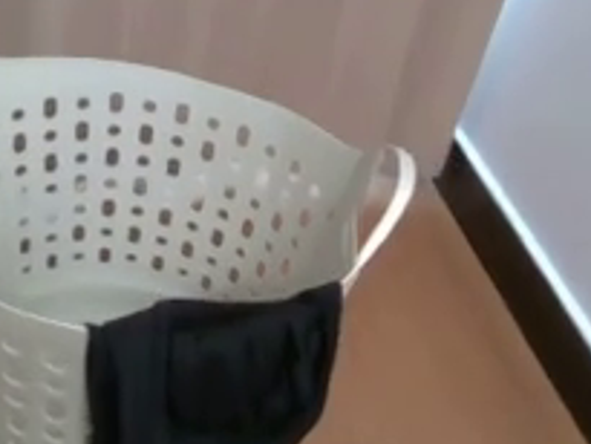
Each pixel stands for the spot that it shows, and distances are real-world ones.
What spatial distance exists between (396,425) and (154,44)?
0.535m

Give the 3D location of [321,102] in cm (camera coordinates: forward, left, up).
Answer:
(125.2, -3.5, 15.9)

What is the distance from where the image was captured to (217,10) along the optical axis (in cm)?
111.6

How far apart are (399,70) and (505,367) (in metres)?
0.407

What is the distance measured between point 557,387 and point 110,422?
67.7 cm

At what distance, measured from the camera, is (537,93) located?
1.192 meters

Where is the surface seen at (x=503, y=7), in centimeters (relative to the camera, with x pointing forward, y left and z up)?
(120.8, -26.5, 27.4)

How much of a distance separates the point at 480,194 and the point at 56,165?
0.619m

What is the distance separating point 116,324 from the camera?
25.83 inches

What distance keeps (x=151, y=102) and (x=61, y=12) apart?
0.182 metres

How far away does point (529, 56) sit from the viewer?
47.53 inches

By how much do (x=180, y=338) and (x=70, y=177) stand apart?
383mm

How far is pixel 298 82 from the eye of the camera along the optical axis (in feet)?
4.010

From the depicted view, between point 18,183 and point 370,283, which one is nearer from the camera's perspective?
point 18,183

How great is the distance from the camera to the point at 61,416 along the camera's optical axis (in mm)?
729

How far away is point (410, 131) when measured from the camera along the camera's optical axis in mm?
1324

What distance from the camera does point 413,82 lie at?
4.168 feet

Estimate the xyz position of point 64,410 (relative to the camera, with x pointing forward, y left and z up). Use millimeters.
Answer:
(722, 180, -148)

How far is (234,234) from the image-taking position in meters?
1.015

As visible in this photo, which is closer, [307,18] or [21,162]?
[21,162]

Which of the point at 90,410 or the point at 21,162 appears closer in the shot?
the point at 90,410

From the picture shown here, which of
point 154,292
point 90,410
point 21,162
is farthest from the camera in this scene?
point 154,292

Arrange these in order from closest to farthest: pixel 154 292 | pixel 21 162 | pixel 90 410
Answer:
pixel 90 410
pixel 21 162
pixel 154 292
